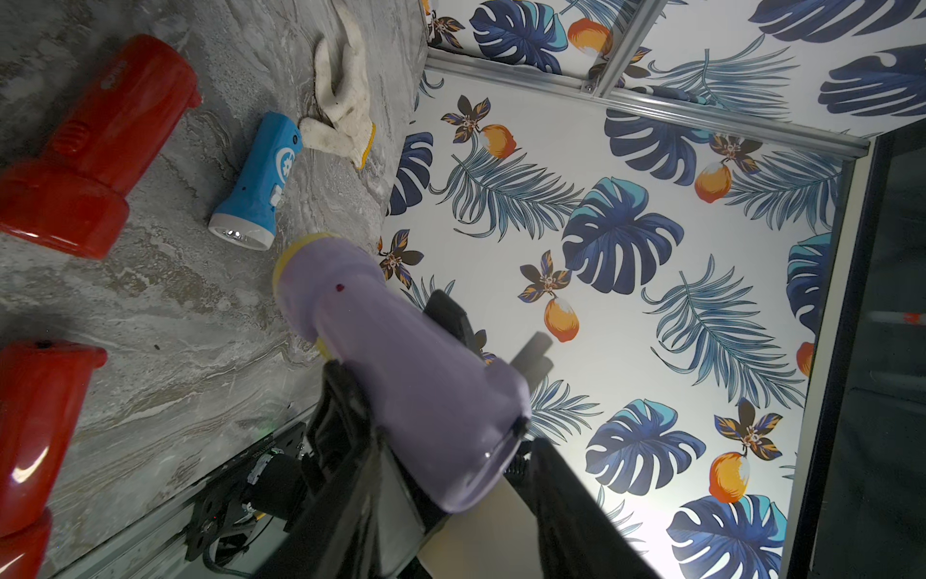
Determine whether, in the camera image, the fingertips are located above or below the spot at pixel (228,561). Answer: Above
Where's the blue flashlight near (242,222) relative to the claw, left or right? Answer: Left
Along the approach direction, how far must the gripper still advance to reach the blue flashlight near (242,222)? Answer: Around 0.191 meters
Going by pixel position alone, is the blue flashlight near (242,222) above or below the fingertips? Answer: Above
